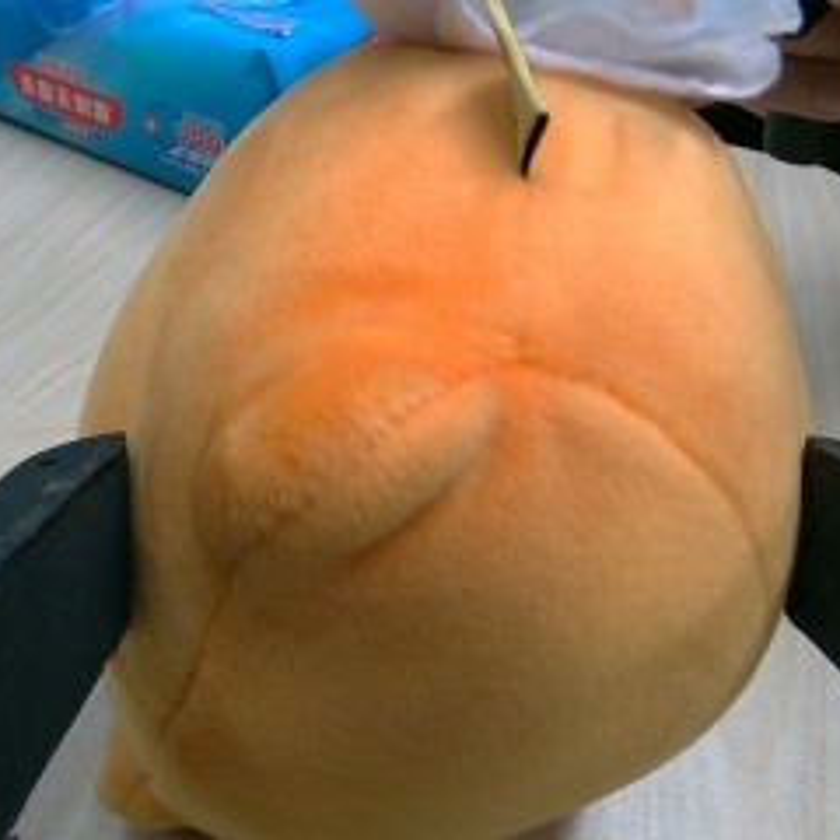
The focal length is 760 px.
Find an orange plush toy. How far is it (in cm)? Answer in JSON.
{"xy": [449, 376], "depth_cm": 6.7}
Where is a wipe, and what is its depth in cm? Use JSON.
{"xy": [684, 47], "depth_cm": 8.9}
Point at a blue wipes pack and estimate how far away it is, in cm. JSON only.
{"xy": [141, 78], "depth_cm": 27.3}
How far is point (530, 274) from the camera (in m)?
0.072
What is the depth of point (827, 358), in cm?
26.4
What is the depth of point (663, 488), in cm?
7.1
